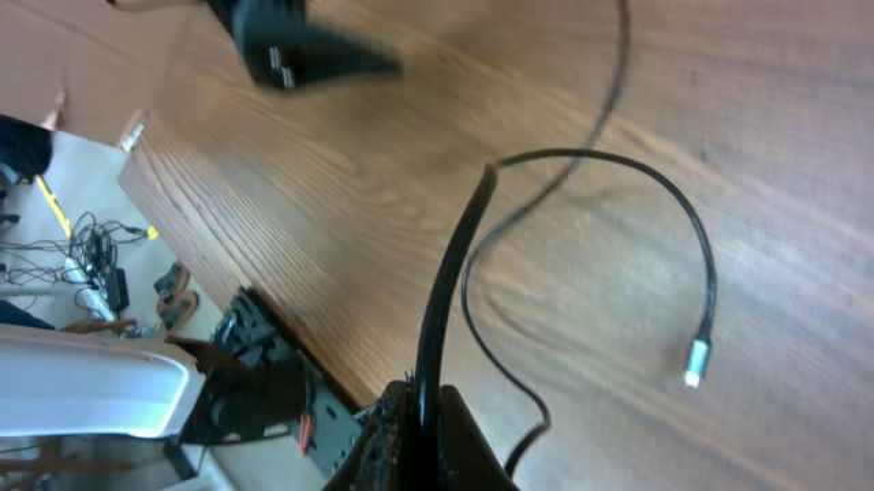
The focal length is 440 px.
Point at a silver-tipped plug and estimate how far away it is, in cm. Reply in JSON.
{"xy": [699, 352], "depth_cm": 32.5}
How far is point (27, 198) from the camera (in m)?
3.052
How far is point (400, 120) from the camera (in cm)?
48.3
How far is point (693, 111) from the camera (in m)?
0.348
